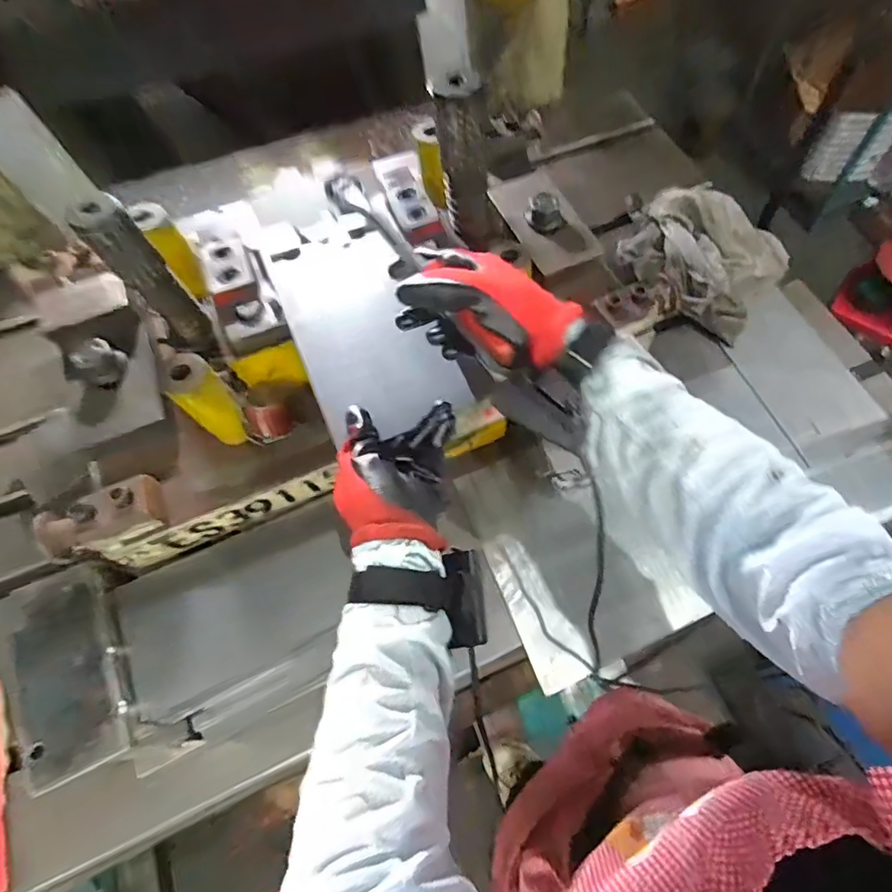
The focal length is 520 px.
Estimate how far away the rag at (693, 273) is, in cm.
74.0
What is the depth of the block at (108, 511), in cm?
45.0
